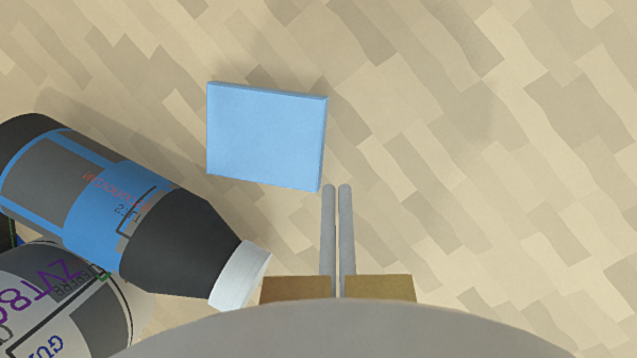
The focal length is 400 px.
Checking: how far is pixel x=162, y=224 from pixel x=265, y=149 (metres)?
0.049
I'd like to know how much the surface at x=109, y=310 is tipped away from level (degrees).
86
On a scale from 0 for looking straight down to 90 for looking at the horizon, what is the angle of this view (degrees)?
25
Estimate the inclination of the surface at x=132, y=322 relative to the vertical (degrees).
6
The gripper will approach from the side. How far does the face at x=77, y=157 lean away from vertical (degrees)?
19
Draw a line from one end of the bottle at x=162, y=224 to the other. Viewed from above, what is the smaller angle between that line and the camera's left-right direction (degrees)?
24
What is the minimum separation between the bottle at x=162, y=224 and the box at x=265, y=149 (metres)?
0.010
